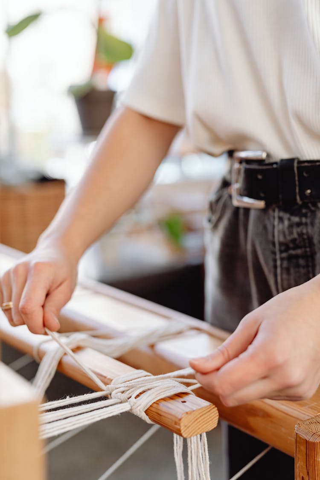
How far should the jaws open to grab the silver belt buckle? [m]
about 0.038m
How long is the silver belt buckle physically? [m]
about 0.058m
Is the plant pot more than 0.07m wide, edge to edge? Return a boolean.
true
What is the distance between the camera and the belt loop? [m]
about 0.817m
From end to end, how long is the belt loop? [m]
about 0.043m
how wide would u say the belt loop is
[m]
about 0.018m
How far away does the plant pot sit from the point where this was shot? [m]
about 2.401m
